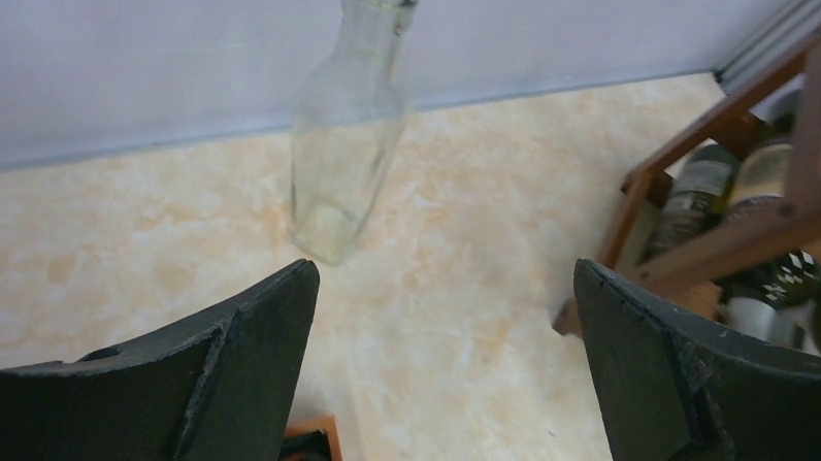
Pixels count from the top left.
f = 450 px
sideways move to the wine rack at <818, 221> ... Right 0.181 m.
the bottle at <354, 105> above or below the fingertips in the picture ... Above.
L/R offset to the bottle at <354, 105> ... Left 0.045 m.
